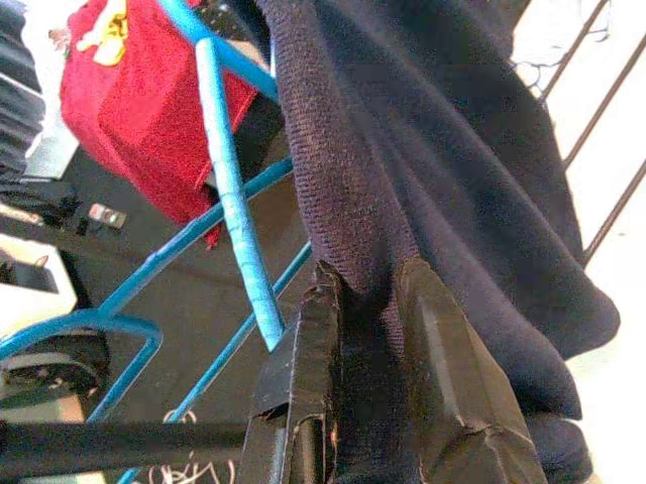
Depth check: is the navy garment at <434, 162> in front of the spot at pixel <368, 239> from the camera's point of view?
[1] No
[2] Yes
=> 1
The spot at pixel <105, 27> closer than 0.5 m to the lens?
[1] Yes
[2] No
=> 2
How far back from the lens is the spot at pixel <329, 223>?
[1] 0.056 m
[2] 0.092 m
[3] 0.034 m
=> 2
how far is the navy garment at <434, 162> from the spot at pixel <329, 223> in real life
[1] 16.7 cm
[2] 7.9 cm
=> 2
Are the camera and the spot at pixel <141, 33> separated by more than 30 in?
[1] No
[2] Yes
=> 2
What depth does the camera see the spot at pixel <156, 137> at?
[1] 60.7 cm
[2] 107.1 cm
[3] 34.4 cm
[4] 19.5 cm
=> 2
